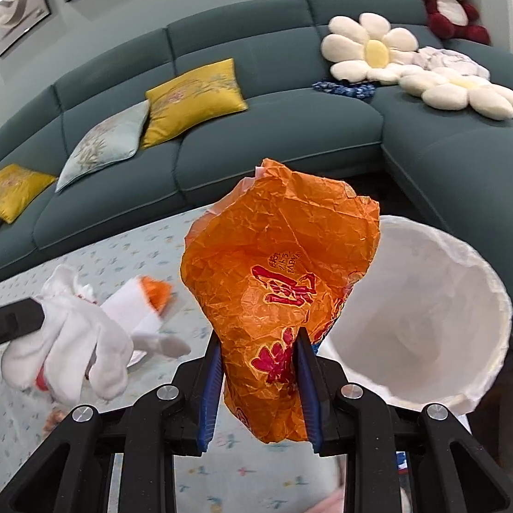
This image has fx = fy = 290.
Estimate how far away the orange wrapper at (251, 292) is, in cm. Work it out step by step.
Physical size: about 7.3 cm
Endpoints: (180, 266), (333, 322)
Apparent size = sqrt((333 - 180)^2 + (322 - 266)^2) = 163 px
Depth = focal length * physical size / apparent size = 290 * 7.3 / 163 = 13.0 cm
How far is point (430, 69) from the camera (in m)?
0.887
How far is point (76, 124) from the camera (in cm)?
116.3
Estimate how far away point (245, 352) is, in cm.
10.2
